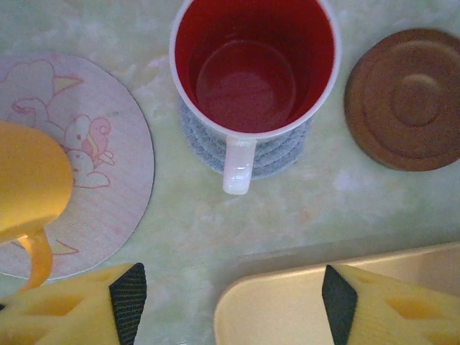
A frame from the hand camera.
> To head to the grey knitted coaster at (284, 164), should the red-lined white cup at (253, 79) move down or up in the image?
Down.
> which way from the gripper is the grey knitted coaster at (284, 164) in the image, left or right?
Right.
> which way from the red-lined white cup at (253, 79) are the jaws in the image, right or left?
Left.
